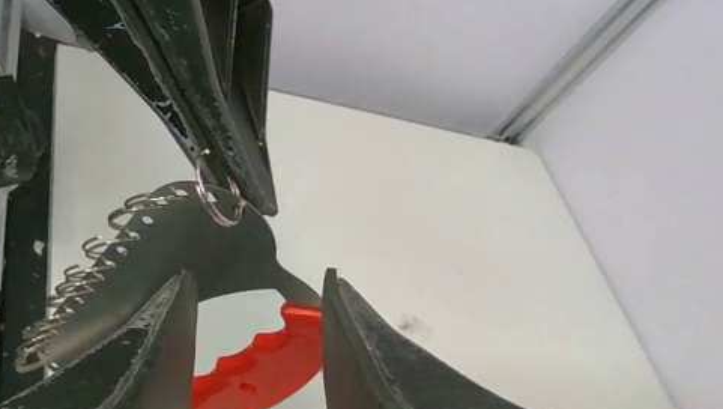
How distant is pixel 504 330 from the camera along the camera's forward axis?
2.419 ft

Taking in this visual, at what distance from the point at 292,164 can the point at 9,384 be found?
382mm

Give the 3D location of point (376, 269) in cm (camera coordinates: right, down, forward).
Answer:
(1.3, 6.8, 68.9)

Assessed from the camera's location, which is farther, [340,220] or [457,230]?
[457,230]

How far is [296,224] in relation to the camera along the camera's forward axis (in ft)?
2.19

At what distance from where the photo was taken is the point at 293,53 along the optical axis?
0.83 metres

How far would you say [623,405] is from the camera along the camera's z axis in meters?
0.76

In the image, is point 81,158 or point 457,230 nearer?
point 81,158

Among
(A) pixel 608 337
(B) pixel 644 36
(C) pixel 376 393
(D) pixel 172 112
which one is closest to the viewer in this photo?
(C) pixel 376 393

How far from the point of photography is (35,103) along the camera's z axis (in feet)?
1.93

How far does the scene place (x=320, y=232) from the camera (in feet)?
2.23

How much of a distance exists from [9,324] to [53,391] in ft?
1.45

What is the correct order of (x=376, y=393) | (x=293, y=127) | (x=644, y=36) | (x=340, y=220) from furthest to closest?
(x=644, y=36), (x=293, y=127), (x=340, y=220), (x=376, y=393)

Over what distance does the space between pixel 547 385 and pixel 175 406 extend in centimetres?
67.5

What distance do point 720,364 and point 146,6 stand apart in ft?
2.60

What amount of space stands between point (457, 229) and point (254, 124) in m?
0.62

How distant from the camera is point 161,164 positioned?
2.029 feet

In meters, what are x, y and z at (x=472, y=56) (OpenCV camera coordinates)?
(0.147, -0.202, 0.920)

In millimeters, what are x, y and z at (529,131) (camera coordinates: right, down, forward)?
(251, -111, 1042)

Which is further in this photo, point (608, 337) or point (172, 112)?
point (608, 337)

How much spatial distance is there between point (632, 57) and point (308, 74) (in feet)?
1.39

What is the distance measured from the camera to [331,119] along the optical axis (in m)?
0.81

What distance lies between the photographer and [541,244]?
2.884ft
